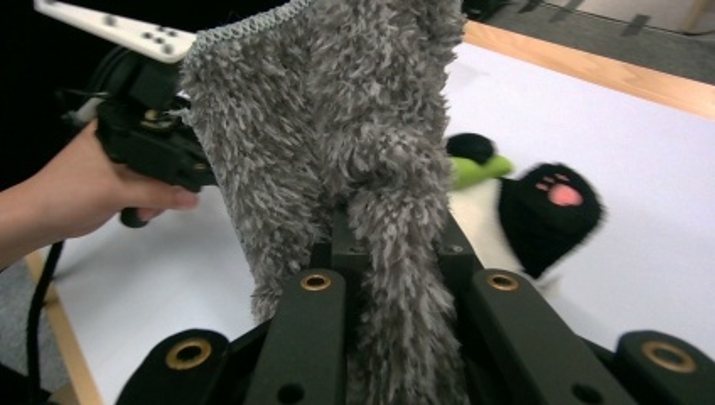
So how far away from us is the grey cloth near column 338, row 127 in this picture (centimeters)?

9 cm

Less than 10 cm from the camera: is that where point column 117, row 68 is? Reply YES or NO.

NO

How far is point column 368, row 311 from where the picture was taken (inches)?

3 in

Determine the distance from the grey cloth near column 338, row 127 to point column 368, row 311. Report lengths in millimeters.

44 mm

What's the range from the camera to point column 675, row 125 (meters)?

0.31 m

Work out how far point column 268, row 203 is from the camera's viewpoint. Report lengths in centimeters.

10 cm

